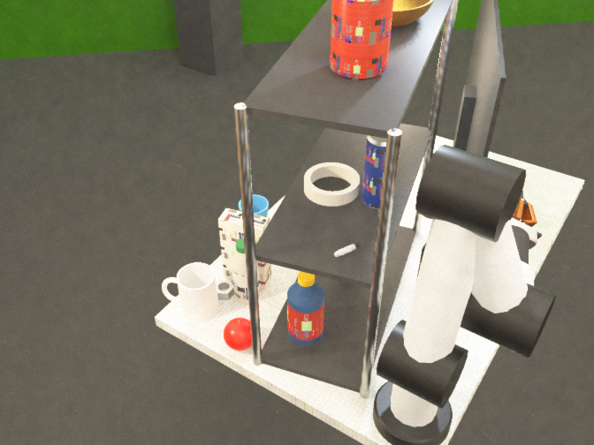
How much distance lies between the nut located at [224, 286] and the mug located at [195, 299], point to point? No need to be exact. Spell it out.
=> Twelve centimetres.
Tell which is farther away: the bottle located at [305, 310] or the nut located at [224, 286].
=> The nut.
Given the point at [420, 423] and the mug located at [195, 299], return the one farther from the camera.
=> The mug located at [195, 299].
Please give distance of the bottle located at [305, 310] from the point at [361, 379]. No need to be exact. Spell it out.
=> Fifteen centimetres.
